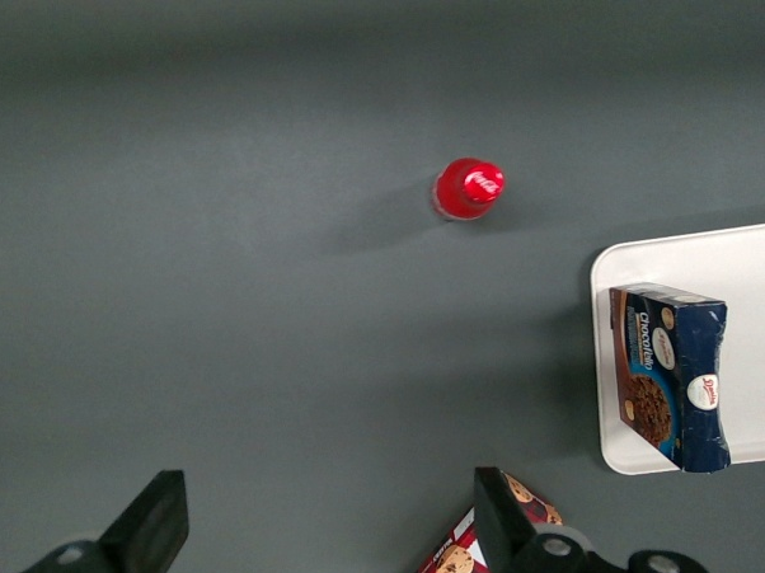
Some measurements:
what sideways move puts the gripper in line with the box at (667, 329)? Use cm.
26.1 right
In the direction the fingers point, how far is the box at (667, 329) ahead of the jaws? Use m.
0.234
